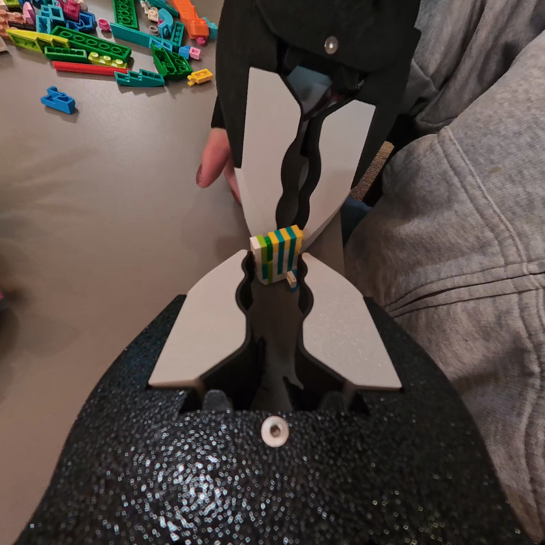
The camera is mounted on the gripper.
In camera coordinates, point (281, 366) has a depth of 0.14 metres.
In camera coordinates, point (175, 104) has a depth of 0.18 metres.
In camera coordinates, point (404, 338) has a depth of 0.08 metres.
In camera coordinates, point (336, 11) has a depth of 0.09 metres.
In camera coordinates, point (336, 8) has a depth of 0.09 metres.
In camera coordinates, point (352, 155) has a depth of 0.12 metres.
